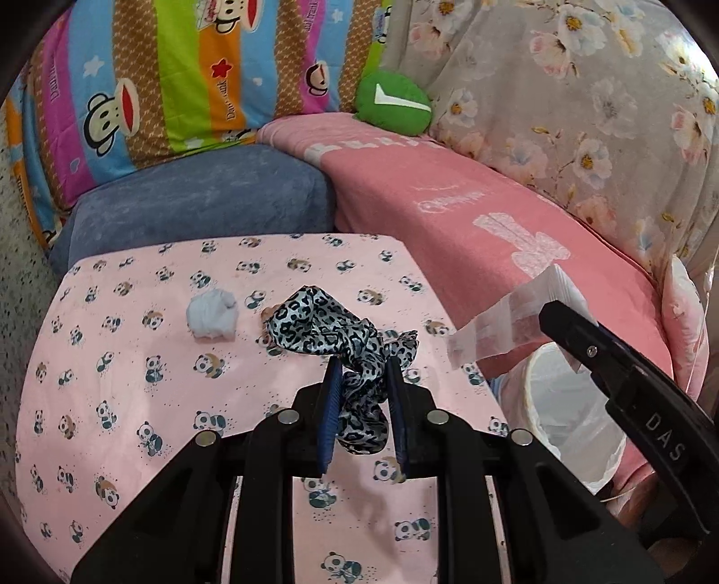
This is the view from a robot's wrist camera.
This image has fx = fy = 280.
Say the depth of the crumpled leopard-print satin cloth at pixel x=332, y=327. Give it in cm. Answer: 11.2 cm
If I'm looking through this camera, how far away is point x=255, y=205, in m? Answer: 0.584 m
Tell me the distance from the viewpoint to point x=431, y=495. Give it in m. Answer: 0.206 m
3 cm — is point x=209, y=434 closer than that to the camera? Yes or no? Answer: No
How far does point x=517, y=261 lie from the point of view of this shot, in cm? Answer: 44.7 cm
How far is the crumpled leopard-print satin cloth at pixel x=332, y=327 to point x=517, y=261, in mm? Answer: 449 mm
